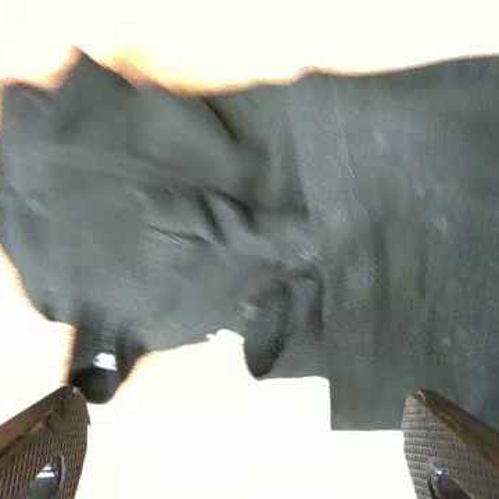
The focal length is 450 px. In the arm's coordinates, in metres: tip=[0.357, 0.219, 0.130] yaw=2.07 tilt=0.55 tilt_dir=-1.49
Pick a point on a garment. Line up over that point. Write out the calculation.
Garment: pixel (419, 222)
Where the gripper would land: (381, 276)
Offset right in the image ≈ 0.012 m
Offset up in the image ≈ 0.023 m
Image right, in the arm's axes = (cos(yaw), sin(yaw)) = (cos(2.07), sin(2.07)) = (-0.479, 0.878)
Image up, in the arm's axes = (-sin(yaw), cos(yaw)) = (-0.878, -0.479)
Move = offset right * image right + offset up * image up = 0.012 * (-0.479, 0.878) + 0.023 * (-0.878, -0.479) = (-0.026, 0.000) m
Goal = tip + move = (0.357, 0.219) + (-0.026, 0.000) = (0.331, 0.219) m
Distance to move = sqrt((-0.026)^2 + 0.000^2) = 0.026 m
Lined up already (within 0.02 m)? 0.026 >= 0.02, so no
